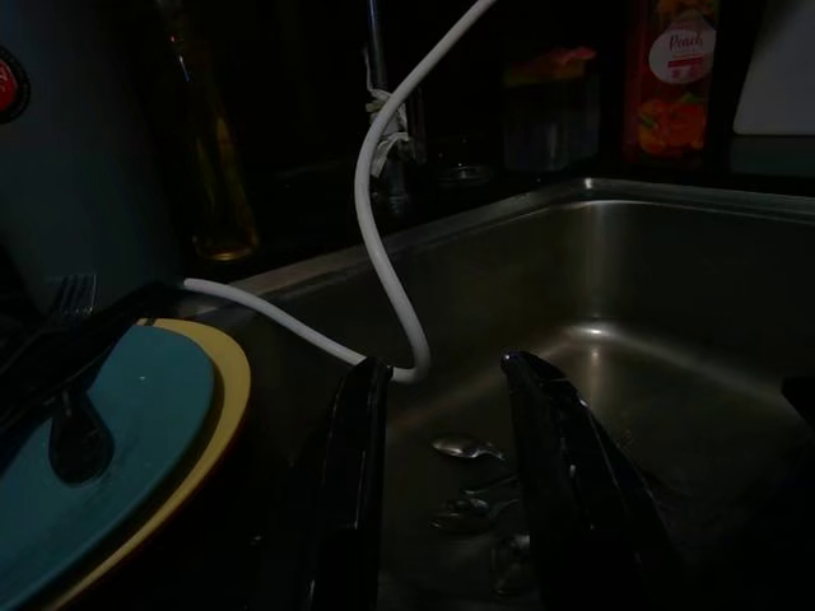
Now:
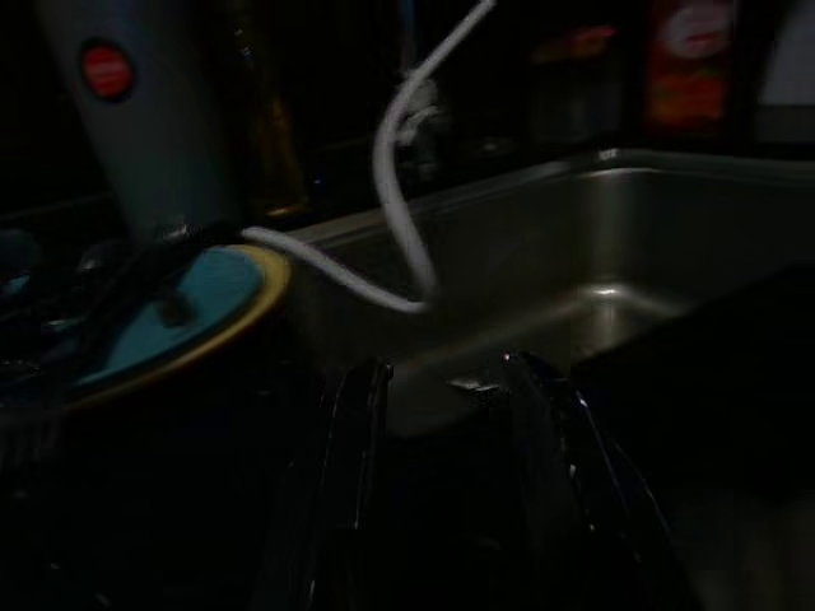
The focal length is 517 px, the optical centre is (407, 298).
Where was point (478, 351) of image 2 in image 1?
[459, 407]
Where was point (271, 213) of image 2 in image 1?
[216, 256]
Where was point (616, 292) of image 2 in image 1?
[604, 332]
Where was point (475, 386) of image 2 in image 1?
[464, 451]
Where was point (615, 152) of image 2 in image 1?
[598, 182]
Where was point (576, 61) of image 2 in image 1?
[555, 84]
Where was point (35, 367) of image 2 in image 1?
out of view
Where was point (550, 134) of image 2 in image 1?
[526, 161]
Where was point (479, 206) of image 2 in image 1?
[458, 244]
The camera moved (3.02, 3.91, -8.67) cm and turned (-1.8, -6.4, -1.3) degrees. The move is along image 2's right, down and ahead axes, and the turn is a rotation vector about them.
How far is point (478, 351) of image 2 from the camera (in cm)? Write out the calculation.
In image 1: (459, 407)
Lens distortion: small
With the camera's turn undone = (459, 407) rotated by (1.8, 6.4, 1.3) degrees = (515, 394)
Parallax in y = 394 - 351 = 43 px
Pixels from centre = 394 - 298 = 96 px
Depth = (focal length * move down - pixels from centre * move ahead) / parallax = (517 * 3.91 - 96 * (-8.67)) / 43 = (2021.47 - (-832.32)) / 43 = 2853.79 / 43 = 66.4 cm
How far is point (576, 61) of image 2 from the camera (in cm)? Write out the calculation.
In image 1: (555, 84)
Lens distortion: small
With the camera's turn undone = (555, 84) rotated by (1.8, 6.4, 1.3) degrees = (628, 60)
Parallax in x = 628 - 576 = 52 px
Pixels from centre = 628 - 407 = 221 px
Depth = (focal length * move right - pixels from centre * move ahead) / parallax = (517 * 3.02 - 221 * (-8.67)) / 52 = (1561.34 - (-1916.07)) / 52 = 3477.41 / 52 = 66.9 cm
